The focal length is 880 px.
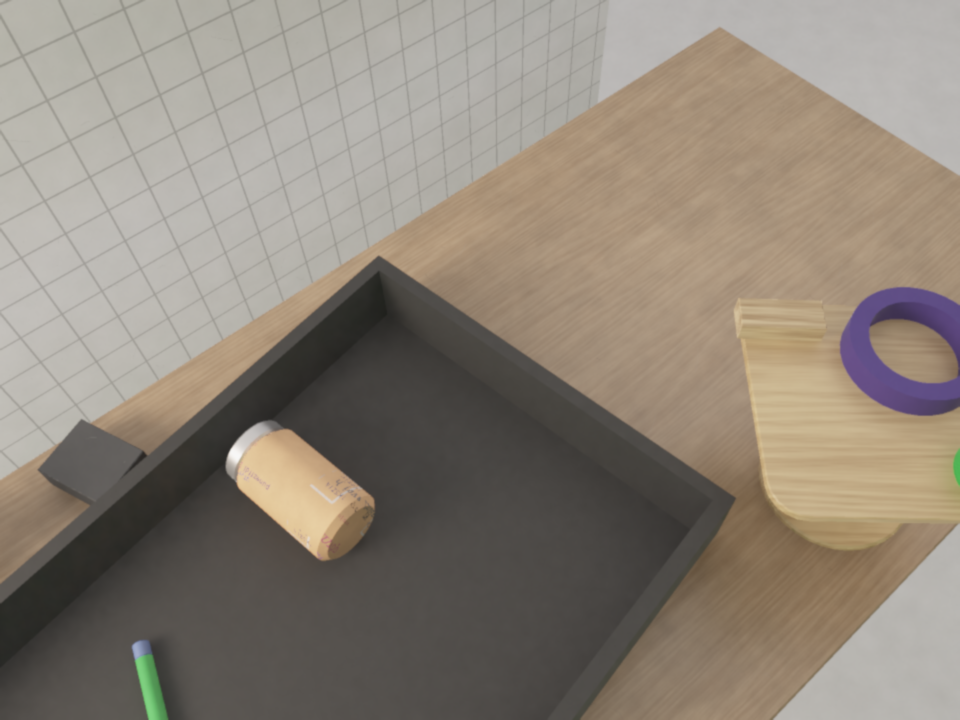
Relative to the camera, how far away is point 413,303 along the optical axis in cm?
83.9

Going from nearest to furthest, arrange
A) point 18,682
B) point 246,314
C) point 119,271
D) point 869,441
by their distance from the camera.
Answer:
1. point 869,441
2. point 18,682
3. point 119,271
4. point 246,314

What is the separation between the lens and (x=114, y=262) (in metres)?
1.003

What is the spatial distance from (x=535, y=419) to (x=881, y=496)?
312mm

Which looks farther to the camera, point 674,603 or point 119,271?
point 119,271

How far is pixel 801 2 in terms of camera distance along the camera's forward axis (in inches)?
101.19

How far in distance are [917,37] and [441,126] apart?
188.3 cm

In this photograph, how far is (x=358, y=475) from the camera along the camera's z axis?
80.3cm

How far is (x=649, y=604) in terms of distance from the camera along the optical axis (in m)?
0.660

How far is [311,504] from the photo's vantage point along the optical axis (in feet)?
2.355

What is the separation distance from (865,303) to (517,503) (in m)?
0.335

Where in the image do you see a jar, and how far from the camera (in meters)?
(300,489), 0.725 meters

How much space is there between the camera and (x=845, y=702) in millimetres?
1520

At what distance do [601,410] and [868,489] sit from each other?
218 millimetres

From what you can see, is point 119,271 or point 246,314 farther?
point 246,314

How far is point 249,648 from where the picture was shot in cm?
72.1

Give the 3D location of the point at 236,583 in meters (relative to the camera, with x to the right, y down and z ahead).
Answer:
(-0.209, 0.192, 0.751)

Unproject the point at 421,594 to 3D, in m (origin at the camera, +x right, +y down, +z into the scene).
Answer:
(-0.050, 0.199, 0.742)
